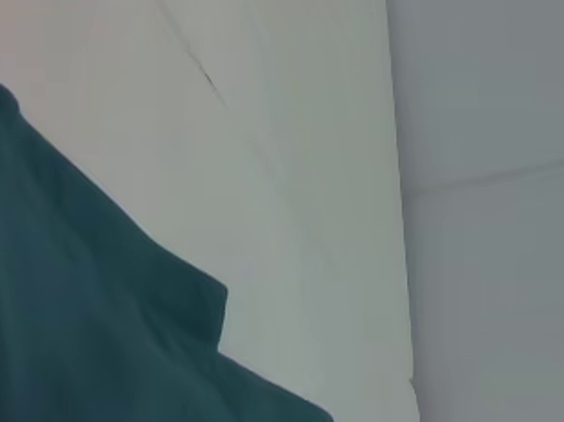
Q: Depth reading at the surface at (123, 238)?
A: about 398 mm
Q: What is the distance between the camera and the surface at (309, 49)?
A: about 758 mm
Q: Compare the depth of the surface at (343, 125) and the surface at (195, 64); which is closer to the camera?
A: the surface at (195, 64)
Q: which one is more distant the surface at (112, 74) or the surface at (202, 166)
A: the surface at (202, 166)
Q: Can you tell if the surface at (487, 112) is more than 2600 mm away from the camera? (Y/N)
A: N
